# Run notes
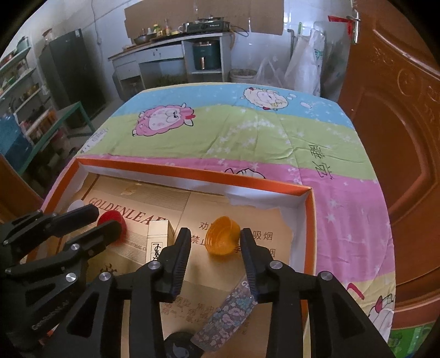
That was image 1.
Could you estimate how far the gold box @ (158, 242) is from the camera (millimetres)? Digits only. 121
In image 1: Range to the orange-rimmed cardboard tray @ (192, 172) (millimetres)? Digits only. 150
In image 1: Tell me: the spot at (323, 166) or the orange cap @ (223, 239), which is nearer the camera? orange cap @ (223, 239)
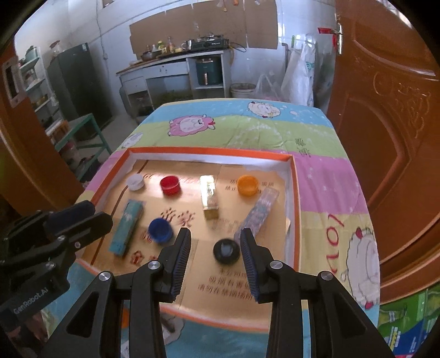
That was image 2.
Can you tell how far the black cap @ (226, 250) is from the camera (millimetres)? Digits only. 172
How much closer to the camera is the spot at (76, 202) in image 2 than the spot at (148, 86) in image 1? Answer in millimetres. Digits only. 1192
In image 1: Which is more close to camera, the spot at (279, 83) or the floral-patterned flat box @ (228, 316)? floral-patterned flat box @ (228, 316)
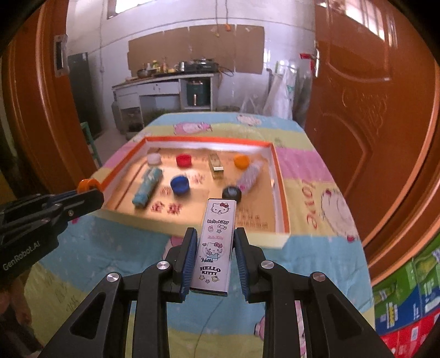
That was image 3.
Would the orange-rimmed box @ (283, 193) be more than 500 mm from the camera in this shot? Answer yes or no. No.
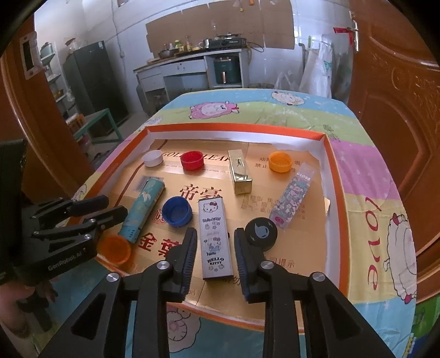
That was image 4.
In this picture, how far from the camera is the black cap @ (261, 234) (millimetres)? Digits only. 136
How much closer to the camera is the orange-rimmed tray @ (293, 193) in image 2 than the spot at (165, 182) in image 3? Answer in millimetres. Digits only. 85
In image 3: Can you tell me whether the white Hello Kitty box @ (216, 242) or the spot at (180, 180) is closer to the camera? white Hello Kitty box @ (216, 242)
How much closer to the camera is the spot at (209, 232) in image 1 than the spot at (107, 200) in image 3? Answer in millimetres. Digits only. 129
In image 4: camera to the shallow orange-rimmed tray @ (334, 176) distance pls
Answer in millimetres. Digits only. 153
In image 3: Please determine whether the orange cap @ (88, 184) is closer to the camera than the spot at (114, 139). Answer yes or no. Yes.
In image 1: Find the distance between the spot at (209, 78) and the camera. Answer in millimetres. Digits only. 1325
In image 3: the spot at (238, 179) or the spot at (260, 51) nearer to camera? spot at (238, 179)
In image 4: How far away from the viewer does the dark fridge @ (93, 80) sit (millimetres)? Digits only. 1522
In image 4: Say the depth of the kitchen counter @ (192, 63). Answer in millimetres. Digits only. 1256
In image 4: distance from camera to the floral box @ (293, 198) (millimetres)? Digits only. 144
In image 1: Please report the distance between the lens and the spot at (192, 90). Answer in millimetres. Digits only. 340
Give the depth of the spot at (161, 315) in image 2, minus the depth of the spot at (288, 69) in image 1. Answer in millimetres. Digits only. -871
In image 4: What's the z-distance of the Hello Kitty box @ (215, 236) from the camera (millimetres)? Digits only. 143
